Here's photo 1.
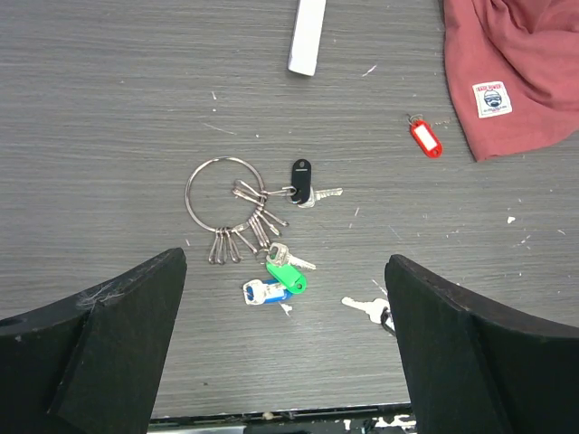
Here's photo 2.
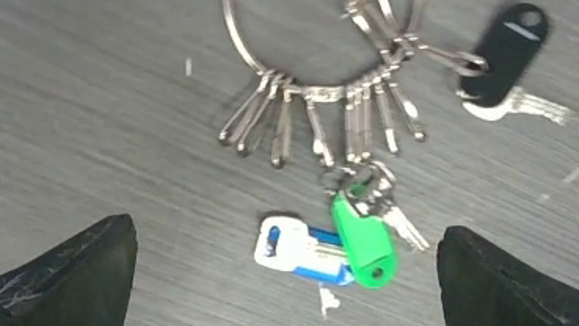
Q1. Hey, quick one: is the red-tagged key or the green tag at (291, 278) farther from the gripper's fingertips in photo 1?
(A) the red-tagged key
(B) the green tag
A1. (A) the red-tagged key

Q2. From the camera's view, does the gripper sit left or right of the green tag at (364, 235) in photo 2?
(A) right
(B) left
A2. (B) left

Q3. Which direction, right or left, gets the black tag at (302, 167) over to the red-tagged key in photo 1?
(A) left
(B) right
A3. (B) right

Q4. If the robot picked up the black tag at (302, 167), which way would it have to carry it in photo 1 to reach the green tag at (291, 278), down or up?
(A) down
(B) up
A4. (A) down

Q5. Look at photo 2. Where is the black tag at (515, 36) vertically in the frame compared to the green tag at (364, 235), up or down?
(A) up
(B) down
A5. (A) up

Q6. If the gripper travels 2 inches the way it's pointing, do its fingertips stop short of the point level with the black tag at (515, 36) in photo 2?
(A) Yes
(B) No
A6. (A) Yes

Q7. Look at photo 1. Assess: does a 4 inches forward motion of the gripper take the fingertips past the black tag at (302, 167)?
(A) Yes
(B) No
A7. (B) No

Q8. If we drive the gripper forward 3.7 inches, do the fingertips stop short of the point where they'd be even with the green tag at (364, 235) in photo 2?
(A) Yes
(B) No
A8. (B) No

